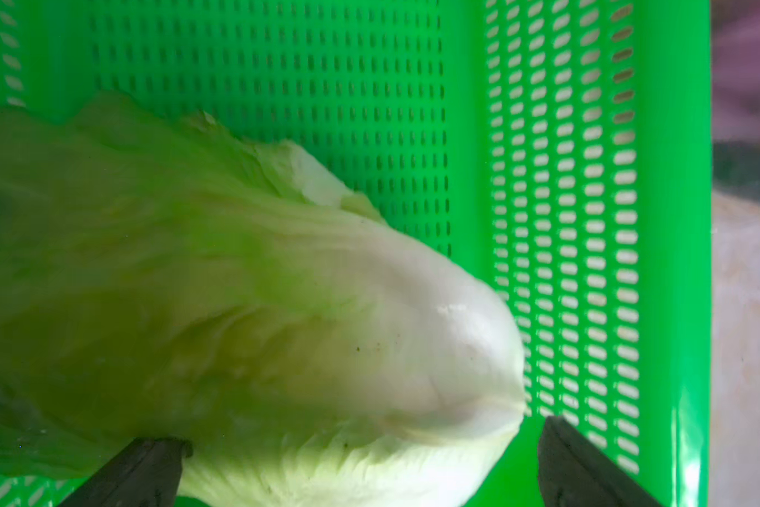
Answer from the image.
is the green basket at pixel column 477, row 57 on the gripper's right side
(Y/N)
=> Y
in gripper frame, up/down to the green basket at pixel column 477, row 57 (centimeters)? Use a full sentence.
=> In the wrist camera image, the vertical offset of the green basket at pixel column 477, row 57 from the gripper's pointing line is 7.5 cm up.
How far is the green basket at pixel column 477, row 57 from me, looking through this camera (centimeters)? Use a full sentence.
=> From where the picture was taken, the green basket at pixel column 477, row 57 is about 19.9 cm away.
